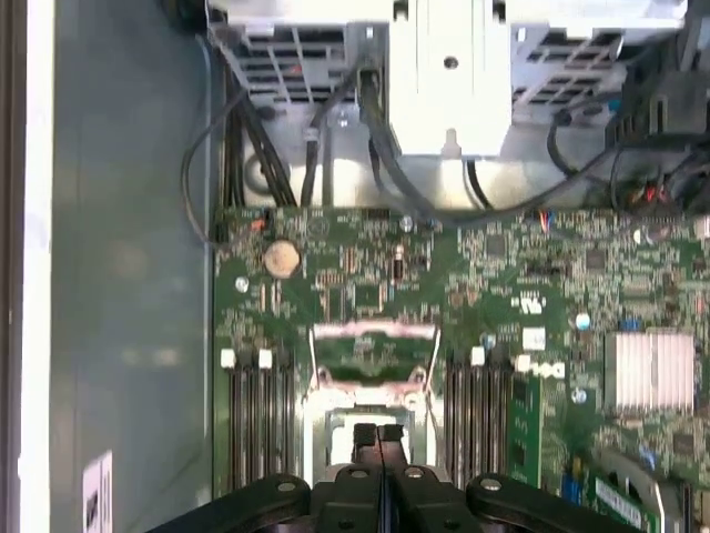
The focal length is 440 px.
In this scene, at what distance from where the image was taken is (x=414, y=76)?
0.565ft

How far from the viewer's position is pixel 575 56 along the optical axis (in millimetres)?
201

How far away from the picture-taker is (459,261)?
254 millimetres

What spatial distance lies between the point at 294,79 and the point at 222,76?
0.055m

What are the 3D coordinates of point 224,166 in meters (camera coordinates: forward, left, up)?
(0.268, 0.078, 0.064)

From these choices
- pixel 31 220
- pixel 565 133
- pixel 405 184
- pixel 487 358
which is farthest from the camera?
pixel 565 133

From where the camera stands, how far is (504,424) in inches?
9.74

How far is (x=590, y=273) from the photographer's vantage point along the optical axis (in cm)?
25.3

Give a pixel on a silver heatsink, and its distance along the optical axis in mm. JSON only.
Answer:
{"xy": [655, 372], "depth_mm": 244}

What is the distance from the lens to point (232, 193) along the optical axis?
0.269m

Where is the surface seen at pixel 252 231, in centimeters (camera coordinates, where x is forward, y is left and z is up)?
(25.4, 5.8, 2.3)

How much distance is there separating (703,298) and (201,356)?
0.289m

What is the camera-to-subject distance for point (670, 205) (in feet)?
0.814

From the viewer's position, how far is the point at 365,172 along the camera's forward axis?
0.879 ft

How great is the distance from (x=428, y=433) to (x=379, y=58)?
197 mm

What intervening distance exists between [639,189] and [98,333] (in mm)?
289

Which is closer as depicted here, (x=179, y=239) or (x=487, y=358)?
(x=179, y=239)

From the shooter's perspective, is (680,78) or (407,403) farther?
(407,403)
